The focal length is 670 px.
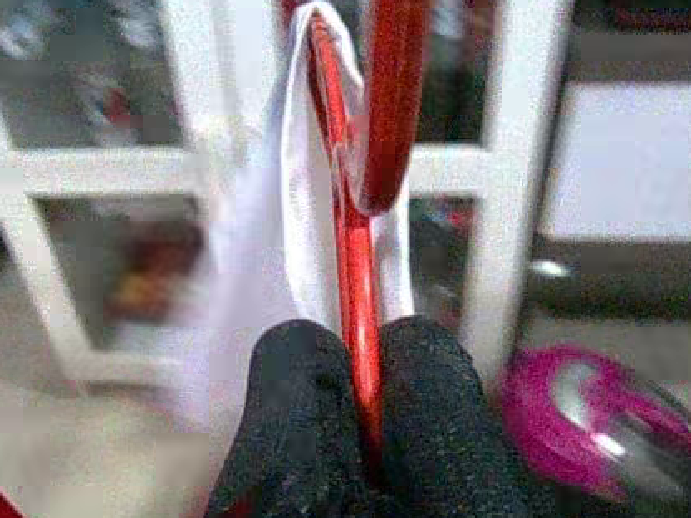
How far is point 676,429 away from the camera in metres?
0.81

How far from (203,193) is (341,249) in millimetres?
742

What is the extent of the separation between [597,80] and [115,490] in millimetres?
793

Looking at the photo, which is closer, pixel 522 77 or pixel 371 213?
pixel 371 213

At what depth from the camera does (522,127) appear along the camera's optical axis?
0.73 meters

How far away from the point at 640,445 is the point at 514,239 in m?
0.28

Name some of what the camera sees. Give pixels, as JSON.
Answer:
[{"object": "red hanger", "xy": [356, 286]}]

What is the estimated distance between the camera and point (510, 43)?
679mm

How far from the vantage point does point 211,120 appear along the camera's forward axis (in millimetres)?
752

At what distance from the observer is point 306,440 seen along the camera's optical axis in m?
0.07

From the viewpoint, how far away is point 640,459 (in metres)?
0.79

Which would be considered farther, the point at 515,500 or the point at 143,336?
the point at 143,336

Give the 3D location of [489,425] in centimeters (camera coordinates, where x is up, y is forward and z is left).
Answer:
(-1.8, 7.3, -1.6)

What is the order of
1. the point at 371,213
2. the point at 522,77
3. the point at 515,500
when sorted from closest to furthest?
the point at 515,500 < the point at 371,213 < the point at 522,77

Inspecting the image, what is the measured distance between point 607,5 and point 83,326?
0.79 meters

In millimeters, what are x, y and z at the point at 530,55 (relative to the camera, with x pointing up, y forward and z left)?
(201, 682, -184)

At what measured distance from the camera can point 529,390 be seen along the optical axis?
836mm

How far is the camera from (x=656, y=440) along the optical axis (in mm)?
799
